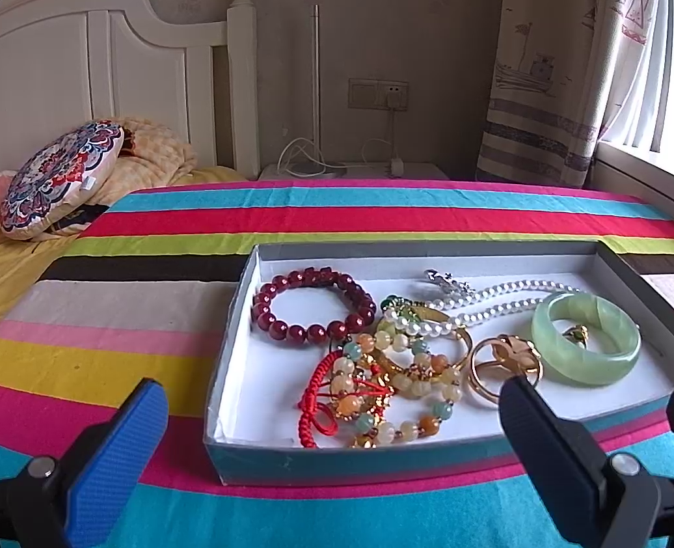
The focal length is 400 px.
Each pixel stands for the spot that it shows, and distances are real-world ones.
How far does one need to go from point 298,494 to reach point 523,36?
38.25 inches

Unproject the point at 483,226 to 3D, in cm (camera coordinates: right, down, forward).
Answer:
(15.3, -5.0, 39.9)

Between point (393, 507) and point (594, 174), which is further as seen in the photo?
point (594, 174)

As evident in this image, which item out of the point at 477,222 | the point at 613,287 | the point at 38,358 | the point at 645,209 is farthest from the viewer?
the point at 645,209

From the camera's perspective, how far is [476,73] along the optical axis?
1.038 metres

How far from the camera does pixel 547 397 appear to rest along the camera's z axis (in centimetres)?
19.3

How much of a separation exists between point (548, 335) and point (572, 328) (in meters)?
0.034

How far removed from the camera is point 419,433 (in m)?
0.175

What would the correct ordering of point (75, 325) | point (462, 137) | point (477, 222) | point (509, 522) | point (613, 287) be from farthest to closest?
point (462, 137), point (477, 222), point (613, 287), point (75, 325), point (509, 522)

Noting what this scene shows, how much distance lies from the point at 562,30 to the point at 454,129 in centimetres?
49.0

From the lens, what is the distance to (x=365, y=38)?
0.984m

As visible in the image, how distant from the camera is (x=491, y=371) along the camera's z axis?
213 mm

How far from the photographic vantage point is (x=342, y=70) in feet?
3.374

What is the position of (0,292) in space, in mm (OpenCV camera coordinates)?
(-627, 37, 555)

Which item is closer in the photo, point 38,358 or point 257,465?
point 257,465

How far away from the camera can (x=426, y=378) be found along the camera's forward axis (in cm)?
20.0

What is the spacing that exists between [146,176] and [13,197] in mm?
344

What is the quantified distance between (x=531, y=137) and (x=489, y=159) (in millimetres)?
125

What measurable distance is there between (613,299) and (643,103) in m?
0.655

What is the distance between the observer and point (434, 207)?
17.44 inches

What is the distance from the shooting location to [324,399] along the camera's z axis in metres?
0.188

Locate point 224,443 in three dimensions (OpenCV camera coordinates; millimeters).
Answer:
(-42, 64, 138)

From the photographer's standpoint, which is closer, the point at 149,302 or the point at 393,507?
the point at 393,507
